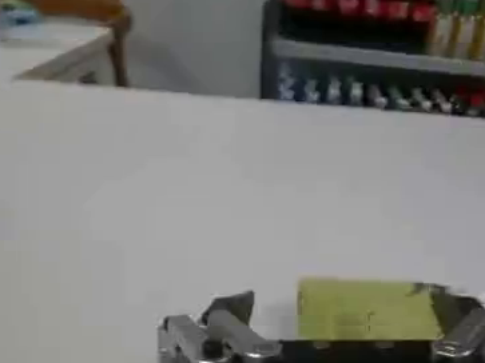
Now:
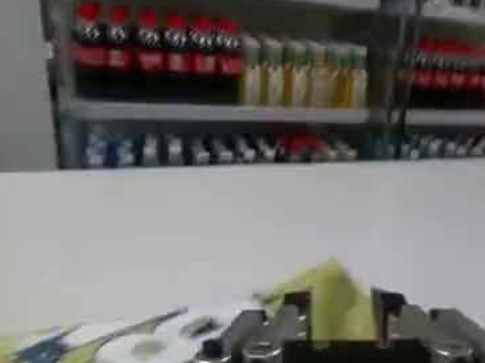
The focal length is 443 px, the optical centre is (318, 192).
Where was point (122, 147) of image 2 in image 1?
[309, 85]
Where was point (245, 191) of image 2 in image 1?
[465, 141]
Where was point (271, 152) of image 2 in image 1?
[448, 105]
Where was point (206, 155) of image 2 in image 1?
[384, 100]
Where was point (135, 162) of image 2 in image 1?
[320, 100]
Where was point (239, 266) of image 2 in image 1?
[479, 209]
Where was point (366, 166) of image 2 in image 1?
out of view
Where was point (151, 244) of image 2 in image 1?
[396, 178]
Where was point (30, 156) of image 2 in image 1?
[224, 86]
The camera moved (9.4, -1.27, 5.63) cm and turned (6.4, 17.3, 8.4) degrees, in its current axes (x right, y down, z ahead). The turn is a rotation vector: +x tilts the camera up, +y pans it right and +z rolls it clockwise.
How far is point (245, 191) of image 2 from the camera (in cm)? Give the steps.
Match in image 1: (465, 141)
Lens distortion: small
Corrected for the turn = (465, 141) rotated by (-6.4, -17.3, -8.4) degrees = (321, 182)
Shift in x = 321 - 245 = 76 px
Pixels from centre = 321 - 318 = 3 px
Depth = (focal length × move right - pixels from centre × move ahead) / shift = (443 × 9.4 - 3 × 5.63) / 76 = (4164.2 - 16.89) / 76 = 4147.31 / 76 = 54.6 cm
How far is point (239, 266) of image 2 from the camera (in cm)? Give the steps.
Match in image 1: (479, 209)
Lens distortion: small
Corrected for the turn = (479, 209) rotated by (-6.4, -17.3, -8.4) degrees = (344, 244)
Shift in x = 344 - 239 = 105 px
Pixels from centre = 344 - 318 = 26 px
Depth = (focal length × move right - pixels from centre × move ahead) / shift = (443 × 9.4 - 26 × 5.63) / 105 = (4164.2 - 146.38) / 105 = 4017.82 / 105 = 38.3 cm
